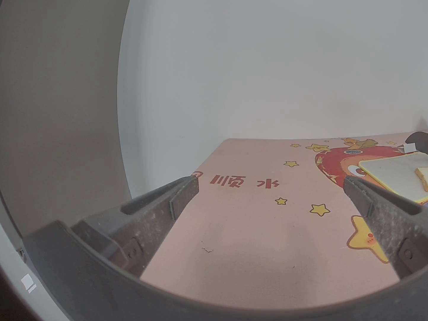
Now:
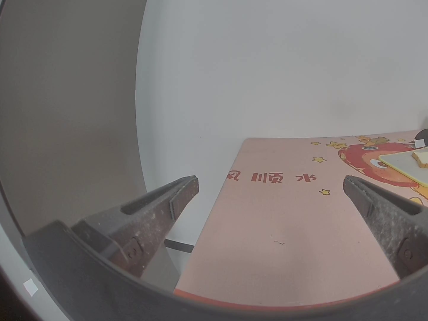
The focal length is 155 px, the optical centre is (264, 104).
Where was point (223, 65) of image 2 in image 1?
[203, 65]
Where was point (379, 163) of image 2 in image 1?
[357, 170]
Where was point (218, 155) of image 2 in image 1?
[199, 155]
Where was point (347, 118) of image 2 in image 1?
[333, 119]
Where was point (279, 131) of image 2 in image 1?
[259, 132]
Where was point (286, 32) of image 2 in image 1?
[268, 30]
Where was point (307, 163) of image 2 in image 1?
[277, 167]
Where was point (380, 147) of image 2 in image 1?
[365, 150]
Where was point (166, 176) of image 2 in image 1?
[152, 175]
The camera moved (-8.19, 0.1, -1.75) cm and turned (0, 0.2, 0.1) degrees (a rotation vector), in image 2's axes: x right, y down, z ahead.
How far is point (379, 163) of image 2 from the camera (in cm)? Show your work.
Same point in image 1: (357, 170)
Lens distortion: too large to triangulate
Depth ≈ 33.8 cm
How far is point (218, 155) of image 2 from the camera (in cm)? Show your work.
Same point in image 1: (199, 155)
Lens distortion: too large to triangulate
Depth ≈ 63.8 cm
